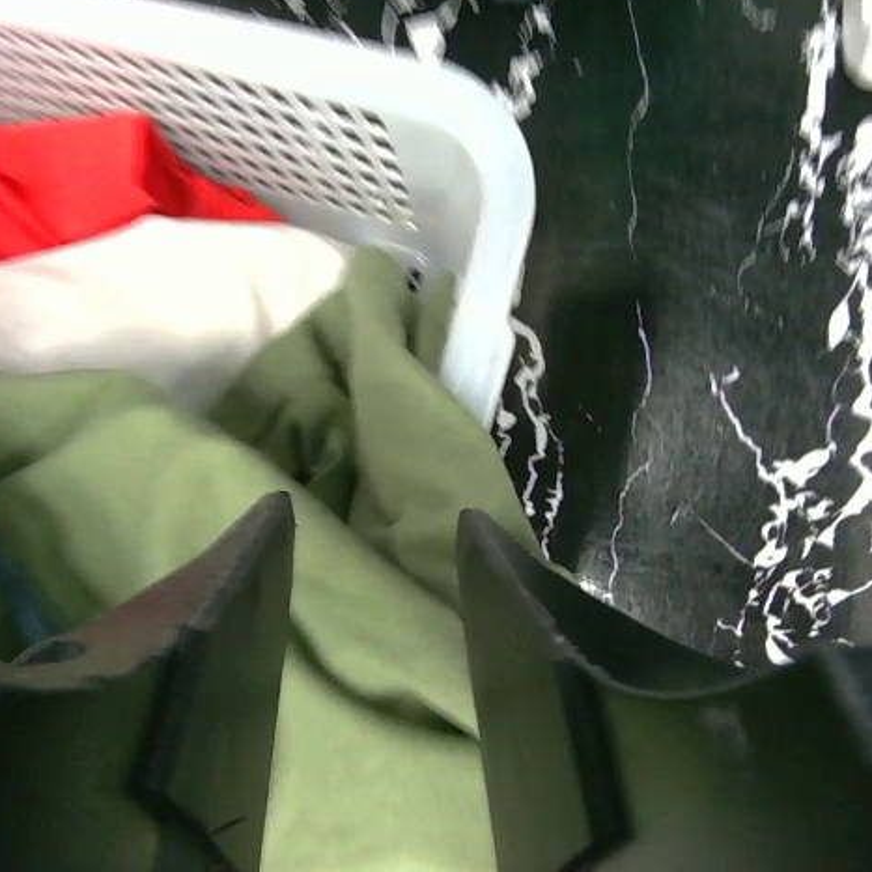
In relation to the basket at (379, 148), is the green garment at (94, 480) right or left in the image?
left
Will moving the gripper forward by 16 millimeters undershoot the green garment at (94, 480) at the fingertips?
yep
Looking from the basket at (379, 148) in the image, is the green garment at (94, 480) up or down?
down
